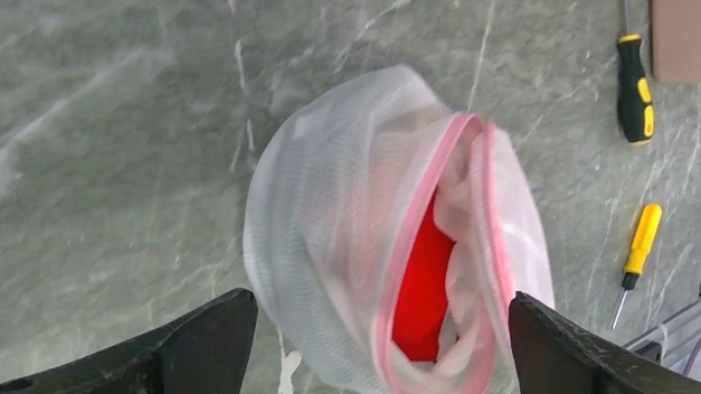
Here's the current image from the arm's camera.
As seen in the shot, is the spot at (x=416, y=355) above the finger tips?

No.

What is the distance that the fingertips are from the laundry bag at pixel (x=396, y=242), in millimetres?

It's 39 mm.

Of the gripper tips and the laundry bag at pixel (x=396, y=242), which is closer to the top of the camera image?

The laundry bag at pixel (x=396, y=242) is closer to the top edge than the gripper tips.

